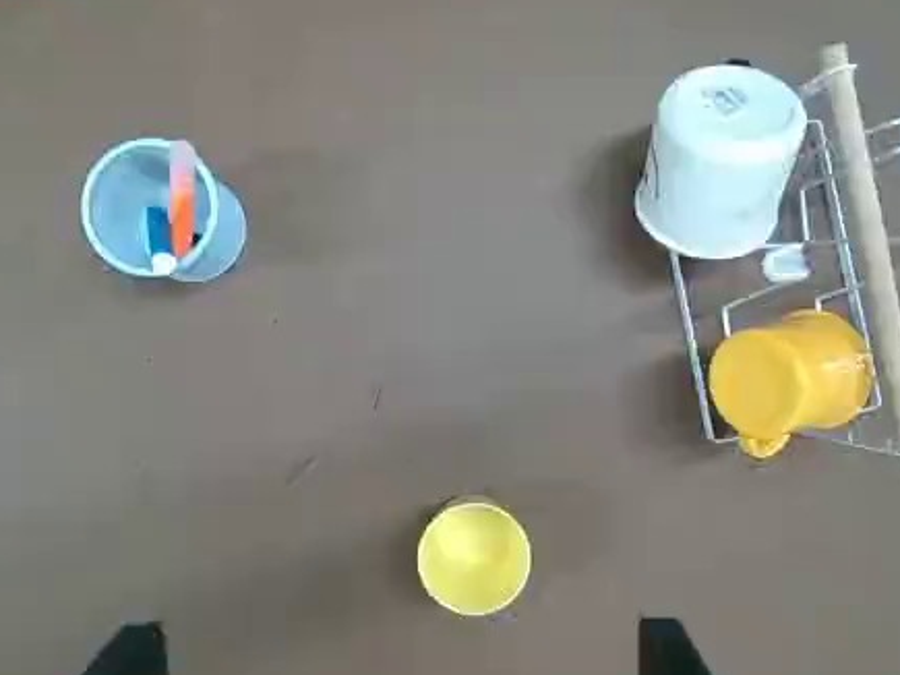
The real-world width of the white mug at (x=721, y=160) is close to 8.6 cm.
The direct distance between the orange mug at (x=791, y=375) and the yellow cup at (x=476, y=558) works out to 25.5 cm.
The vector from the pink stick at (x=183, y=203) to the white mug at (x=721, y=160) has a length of 34.1 cm.
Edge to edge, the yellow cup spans 7.8 cm.
